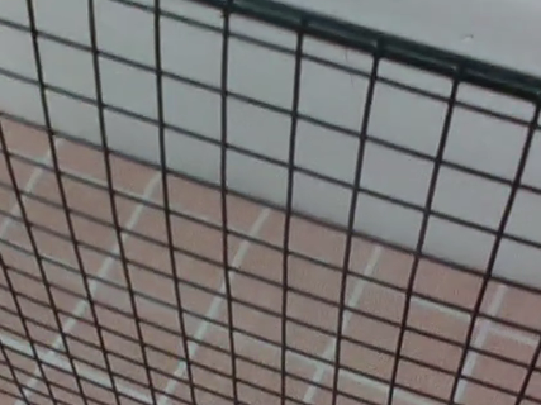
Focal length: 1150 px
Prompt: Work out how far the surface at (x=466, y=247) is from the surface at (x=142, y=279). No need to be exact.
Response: ~13 cm.

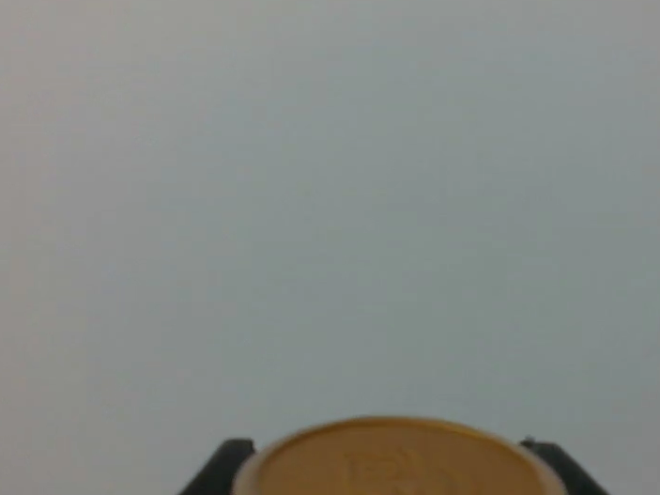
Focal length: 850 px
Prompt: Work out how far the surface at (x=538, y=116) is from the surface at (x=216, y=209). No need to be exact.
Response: ~15 cm.

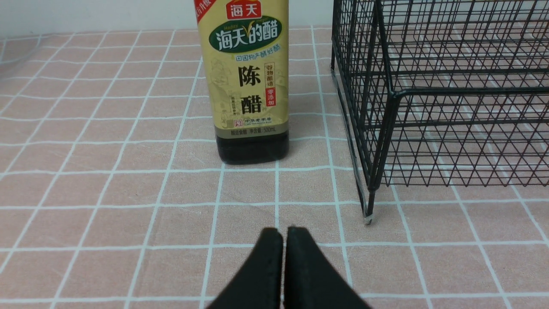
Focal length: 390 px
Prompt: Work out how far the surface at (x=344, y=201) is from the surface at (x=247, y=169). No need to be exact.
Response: ~9 cm.

